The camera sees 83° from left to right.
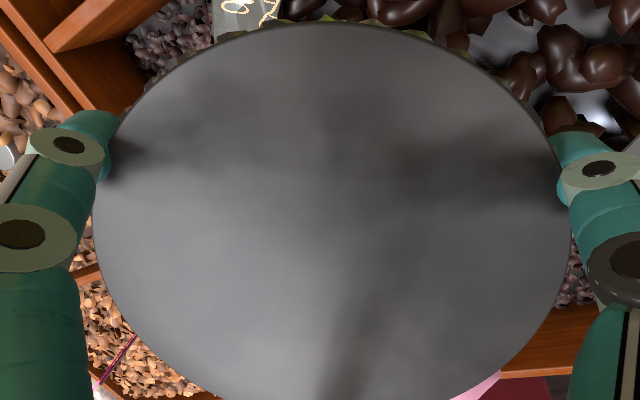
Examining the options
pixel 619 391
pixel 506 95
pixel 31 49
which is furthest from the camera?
pixel 31 49

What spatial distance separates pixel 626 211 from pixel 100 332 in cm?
70.5

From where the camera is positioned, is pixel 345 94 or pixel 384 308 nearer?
pixel 345 94

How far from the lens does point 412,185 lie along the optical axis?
0.333ft

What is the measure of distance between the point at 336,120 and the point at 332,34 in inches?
0.80

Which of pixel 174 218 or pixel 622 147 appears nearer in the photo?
pixel 174 218

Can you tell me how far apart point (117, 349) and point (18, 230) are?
684mm

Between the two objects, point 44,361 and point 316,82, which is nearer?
point 44,361

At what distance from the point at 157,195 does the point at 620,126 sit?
20.3 centimetres

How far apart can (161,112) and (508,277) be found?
113 millimetres

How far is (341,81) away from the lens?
9.0 cm

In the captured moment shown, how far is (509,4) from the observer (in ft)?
0.459

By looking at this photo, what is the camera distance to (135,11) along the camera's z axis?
348 mm

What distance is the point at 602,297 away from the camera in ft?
0.210

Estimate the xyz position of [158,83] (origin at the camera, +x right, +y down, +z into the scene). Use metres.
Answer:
(-0.041, -0.030, 0.093)

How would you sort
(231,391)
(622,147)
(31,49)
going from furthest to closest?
(31,49) → (622,147) → (231,391)

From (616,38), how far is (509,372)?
39.4 centimetres

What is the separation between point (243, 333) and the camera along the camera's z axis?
0.131 meters

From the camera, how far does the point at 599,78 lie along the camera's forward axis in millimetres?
152

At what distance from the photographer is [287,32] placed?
8.6 centimetres

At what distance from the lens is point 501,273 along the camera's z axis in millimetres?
113

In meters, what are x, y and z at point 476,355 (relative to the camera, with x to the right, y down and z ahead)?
(0.056, 0.055, 0.129)

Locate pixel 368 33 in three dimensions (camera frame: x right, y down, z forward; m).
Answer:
(0.011, -0.039, 0.085)
